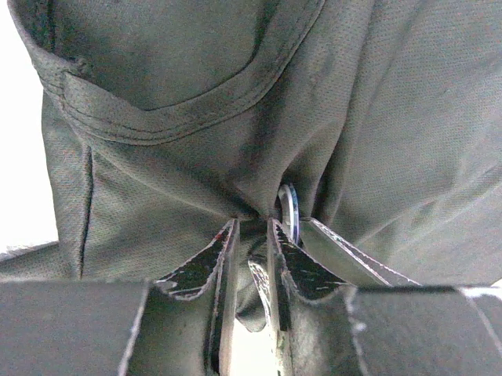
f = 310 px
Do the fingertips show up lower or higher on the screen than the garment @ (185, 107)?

lower

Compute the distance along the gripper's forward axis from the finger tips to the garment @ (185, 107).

about 2.5 centimeters

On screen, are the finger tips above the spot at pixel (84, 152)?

no

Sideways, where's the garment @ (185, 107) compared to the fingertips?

2.7 centimeters left

